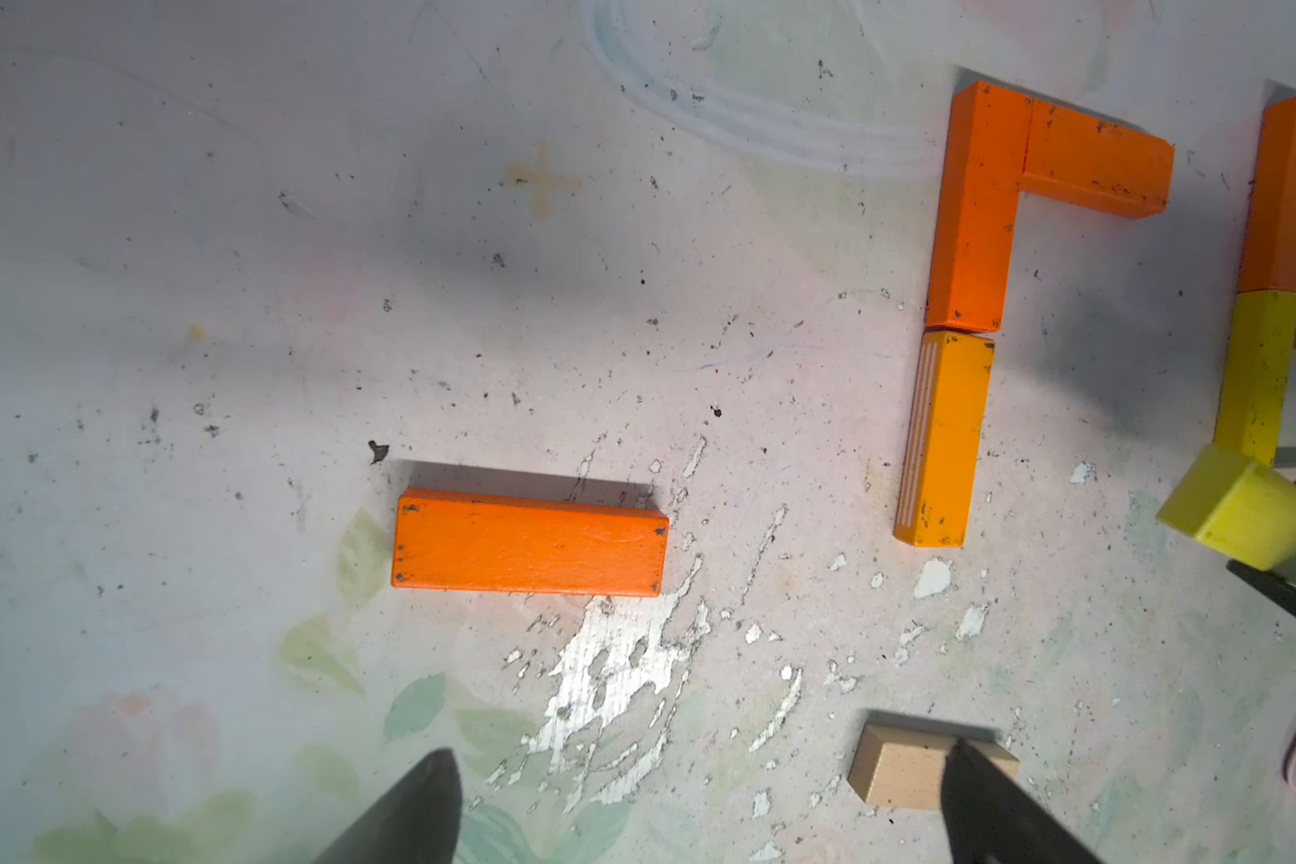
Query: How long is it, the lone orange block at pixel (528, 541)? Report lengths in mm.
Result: 88mm
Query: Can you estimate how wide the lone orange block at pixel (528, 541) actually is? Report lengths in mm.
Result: 30mm
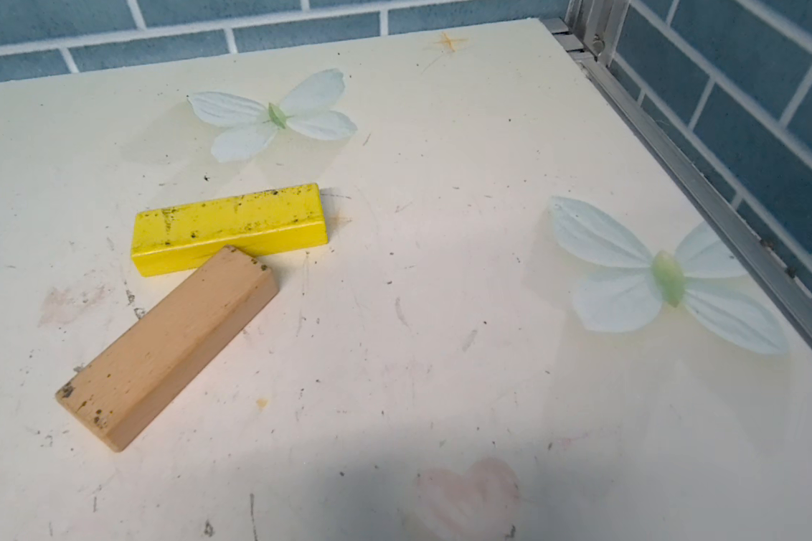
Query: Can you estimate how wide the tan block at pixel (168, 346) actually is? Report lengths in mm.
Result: 33mm
